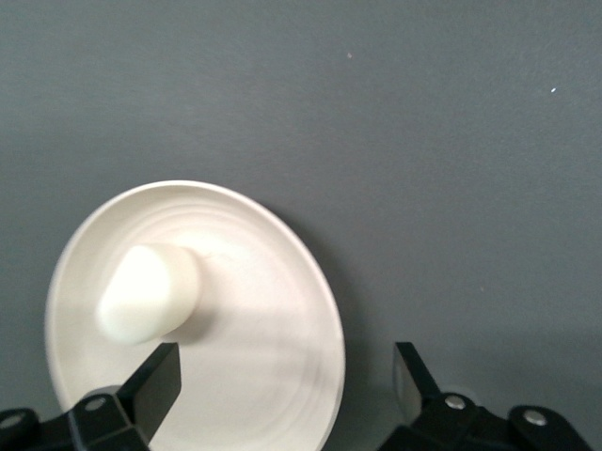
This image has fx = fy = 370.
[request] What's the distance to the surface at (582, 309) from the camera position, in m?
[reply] 0.183 metres
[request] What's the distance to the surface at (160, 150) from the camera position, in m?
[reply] 0.237 metres
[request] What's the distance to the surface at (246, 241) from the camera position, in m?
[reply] 0.220 metres
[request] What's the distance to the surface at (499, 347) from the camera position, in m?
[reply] 0.193 metres
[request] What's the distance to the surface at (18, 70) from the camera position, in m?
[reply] 0.261 metres
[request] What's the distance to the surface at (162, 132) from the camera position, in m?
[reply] 0.236 metres
